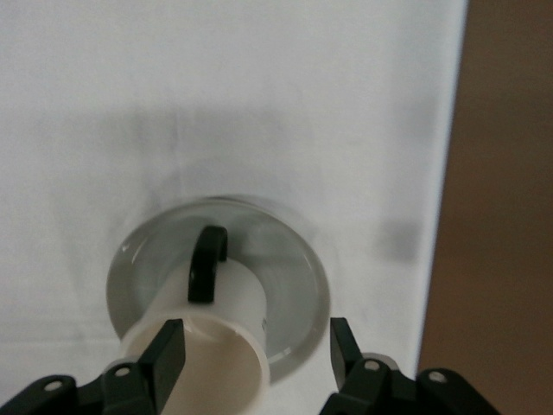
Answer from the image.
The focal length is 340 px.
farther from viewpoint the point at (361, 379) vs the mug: the mug
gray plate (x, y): (293, 269)
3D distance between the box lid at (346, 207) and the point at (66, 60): can't see any box lid
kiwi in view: false
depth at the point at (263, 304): 10.4 in
